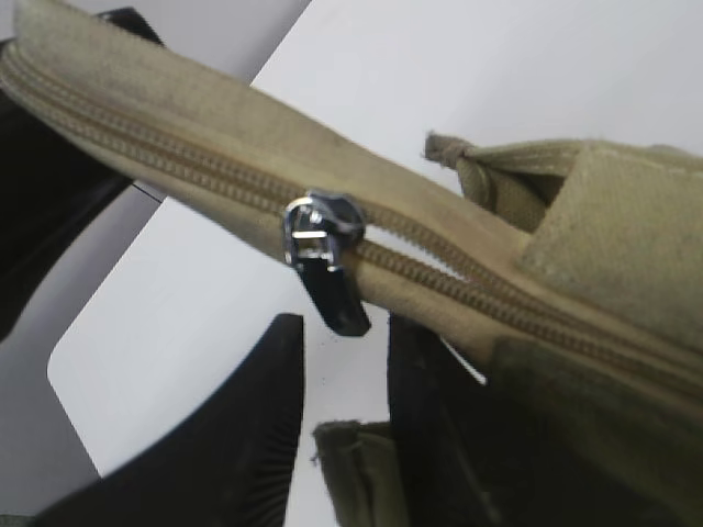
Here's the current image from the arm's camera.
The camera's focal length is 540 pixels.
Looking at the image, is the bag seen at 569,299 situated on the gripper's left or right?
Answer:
Right.
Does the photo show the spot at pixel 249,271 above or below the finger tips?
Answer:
Above.
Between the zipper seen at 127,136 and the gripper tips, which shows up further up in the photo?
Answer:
The zipper seen at 127,136.
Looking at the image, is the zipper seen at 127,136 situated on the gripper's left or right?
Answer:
Left.
